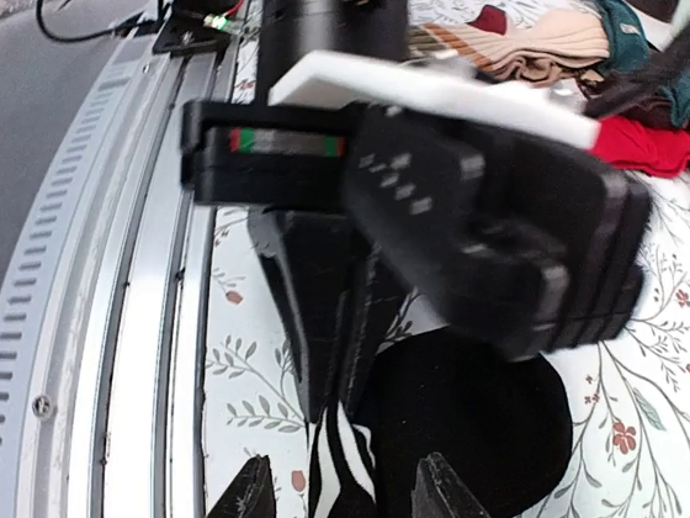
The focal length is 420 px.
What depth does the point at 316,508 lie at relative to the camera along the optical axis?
0.12 m

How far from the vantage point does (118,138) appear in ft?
0.83

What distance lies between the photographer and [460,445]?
0.487 feet

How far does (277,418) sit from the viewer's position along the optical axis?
0.16 m

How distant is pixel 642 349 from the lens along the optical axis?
177mm

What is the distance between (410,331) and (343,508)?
8.5cm

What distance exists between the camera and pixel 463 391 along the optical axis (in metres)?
0.16

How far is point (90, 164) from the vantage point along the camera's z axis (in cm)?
23.8

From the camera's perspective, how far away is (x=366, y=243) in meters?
0.12

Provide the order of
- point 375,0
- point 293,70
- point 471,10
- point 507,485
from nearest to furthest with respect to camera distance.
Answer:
point 293,70 < point 375,0 < point 507,485 < point 471,10

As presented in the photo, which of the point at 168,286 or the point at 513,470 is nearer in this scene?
the point at 513,470

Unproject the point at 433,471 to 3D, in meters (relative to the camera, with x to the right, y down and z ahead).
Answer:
(0.019, 0.046, 0.082)

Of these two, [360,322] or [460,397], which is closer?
[360,322]

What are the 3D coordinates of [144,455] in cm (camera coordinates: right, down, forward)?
(-8.2, 8.1, 14.6)

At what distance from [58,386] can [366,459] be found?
0.464 ft

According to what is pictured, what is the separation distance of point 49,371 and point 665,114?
44.7 cm

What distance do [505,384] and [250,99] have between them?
24.5cm

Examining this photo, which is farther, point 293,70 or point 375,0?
point 375,0

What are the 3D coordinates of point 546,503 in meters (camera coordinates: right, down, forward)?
(0.083, 0.100, 0.138)

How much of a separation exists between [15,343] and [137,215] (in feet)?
0.33

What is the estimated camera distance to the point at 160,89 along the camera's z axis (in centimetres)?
28.8

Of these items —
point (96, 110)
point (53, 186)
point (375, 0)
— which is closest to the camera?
point (375, 0)

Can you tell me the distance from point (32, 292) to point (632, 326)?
0.32 metres
